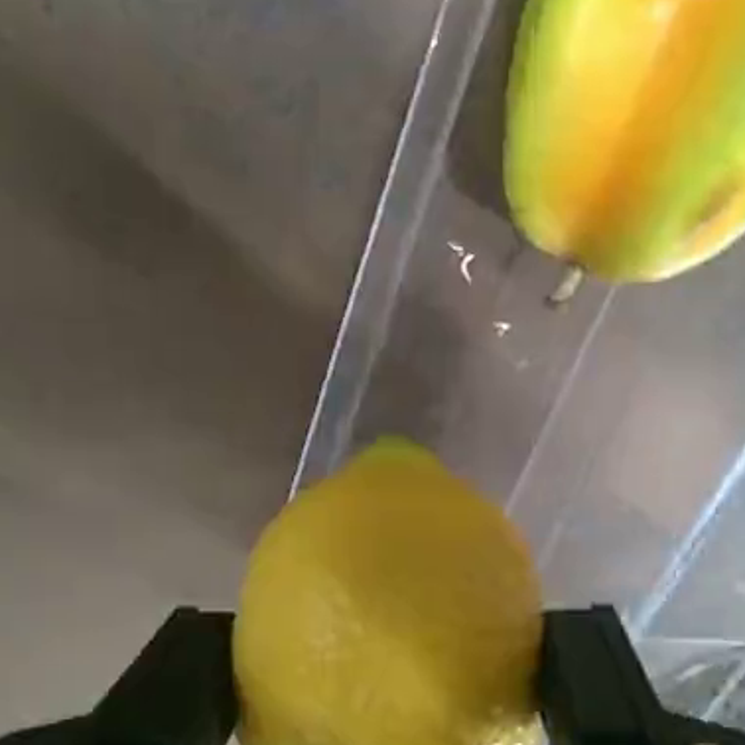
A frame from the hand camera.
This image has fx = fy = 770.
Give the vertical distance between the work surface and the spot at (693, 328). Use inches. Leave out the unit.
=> 0.0
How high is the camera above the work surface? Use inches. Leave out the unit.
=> 7.2
